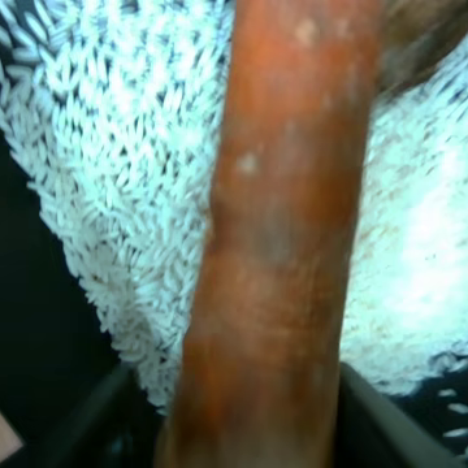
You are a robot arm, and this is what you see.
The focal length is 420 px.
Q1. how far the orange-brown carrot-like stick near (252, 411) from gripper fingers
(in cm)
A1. roughly 2.0 cm

